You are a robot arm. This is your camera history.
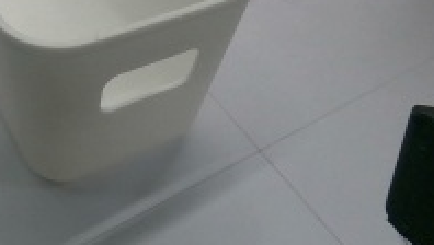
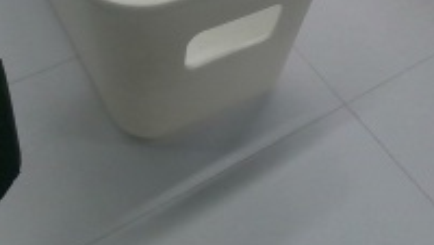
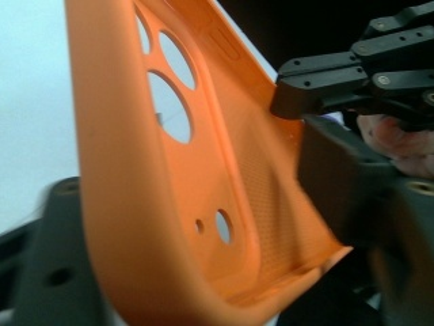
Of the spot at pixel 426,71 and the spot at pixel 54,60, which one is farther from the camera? The spot at pixel 54,60.
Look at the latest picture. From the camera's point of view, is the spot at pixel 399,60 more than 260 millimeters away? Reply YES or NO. NO.
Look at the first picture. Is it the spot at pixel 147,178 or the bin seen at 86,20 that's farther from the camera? The bin seen at 86,20.
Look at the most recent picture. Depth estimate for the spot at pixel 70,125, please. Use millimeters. 219 millimeters.
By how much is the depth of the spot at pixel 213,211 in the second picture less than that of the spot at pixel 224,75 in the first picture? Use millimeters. 71 millimeters.
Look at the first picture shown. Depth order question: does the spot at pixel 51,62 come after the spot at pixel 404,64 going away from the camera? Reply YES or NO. NO.
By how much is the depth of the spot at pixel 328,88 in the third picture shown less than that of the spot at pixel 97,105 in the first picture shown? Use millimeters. 35 millimeters.
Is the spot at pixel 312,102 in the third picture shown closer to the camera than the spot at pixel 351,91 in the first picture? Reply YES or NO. YES.
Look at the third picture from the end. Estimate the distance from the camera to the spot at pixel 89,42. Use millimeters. 138 millimeters.
